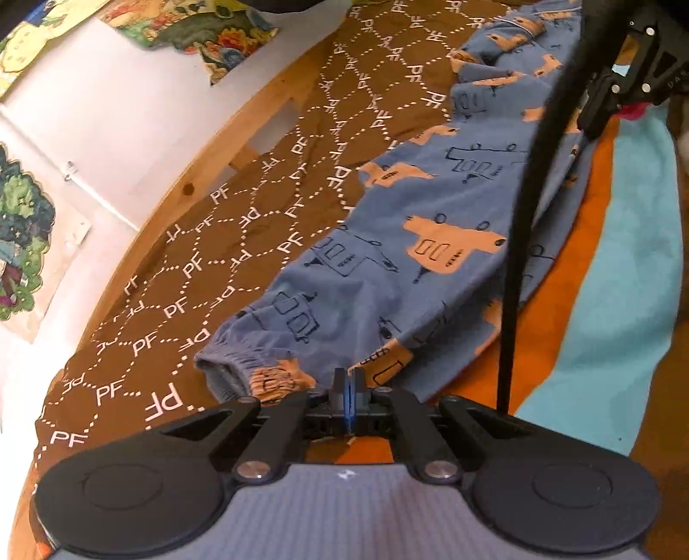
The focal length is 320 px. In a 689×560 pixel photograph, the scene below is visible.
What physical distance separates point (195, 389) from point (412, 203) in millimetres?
256

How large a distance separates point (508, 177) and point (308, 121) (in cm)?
41.1

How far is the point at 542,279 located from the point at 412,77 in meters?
0.375

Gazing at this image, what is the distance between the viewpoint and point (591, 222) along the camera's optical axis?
160 mm

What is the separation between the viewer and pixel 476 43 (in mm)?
300

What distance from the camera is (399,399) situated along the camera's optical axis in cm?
9.8

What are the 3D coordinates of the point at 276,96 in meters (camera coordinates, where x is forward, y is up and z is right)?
(0.545, 0.406, -0.146)

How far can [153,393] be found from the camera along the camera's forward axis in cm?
25.1

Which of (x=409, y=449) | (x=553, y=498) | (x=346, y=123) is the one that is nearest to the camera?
(x=553, y=498)

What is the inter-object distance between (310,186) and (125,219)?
379mm

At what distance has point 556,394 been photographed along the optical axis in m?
0.127

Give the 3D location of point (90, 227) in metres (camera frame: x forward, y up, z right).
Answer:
(0.454, 0.134, -0.493)

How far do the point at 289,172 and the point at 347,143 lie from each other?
0.111 m

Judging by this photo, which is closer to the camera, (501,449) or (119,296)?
(501,449)

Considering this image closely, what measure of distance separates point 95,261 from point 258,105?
0.439m

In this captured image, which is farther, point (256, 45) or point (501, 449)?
point (256, 45)

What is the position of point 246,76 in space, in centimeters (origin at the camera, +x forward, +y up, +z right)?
(56.1, 48.8, -22.6)

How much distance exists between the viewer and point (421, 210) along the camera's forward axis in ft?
0.889

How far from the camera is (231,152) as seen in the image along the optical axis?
0.527 metres

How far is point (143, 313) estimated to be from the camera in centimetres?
38.4

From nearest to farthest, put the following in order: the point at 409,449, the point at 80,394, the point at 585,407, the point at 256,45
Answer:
1. the point at 409,449
2. the point at 585,407
3. the point at 80,394
4. the point at 256,45

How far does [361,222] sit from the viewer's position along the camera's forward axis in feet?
1.020

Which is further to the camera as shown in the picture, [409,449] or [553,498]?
[409,449]
